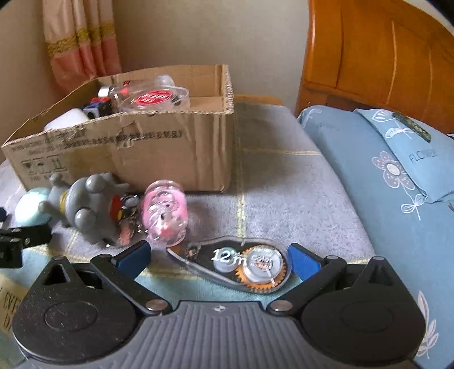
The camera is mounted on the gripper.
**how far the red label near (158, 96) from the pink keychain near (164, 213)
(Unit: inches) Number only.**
6.0

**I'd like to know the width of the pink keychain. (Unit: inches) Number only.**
1.3

